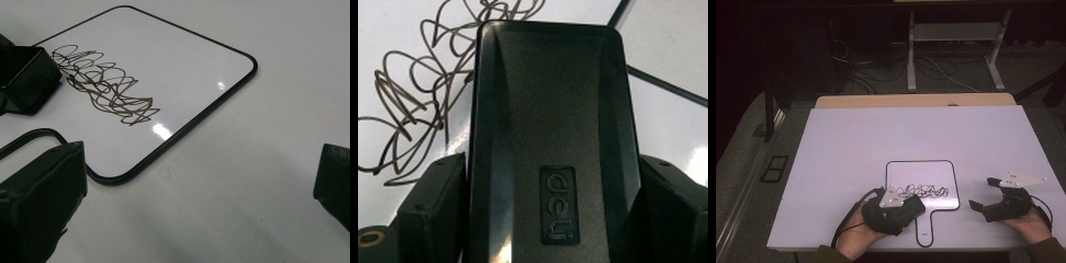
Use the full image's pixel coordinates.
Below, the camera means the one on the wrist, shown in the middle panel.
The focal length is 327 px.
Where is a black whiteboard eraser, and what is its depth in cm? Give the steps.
Location: (551, 164)
Edges: (469, 179), (639, 179)
Size in the image = 639 - 469 = 170 px
Real size ≈ 4.3 cm
Depth = focal length × real size / size in the image = 327 × 4.3 / 170 = 8.3 cm
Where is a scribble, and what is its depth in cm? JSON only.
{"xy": [427, 90], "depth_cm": 13.5}
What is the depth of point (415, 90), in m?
0.136
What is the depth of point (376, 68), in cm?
14.1
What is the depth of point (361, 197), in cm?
11.6
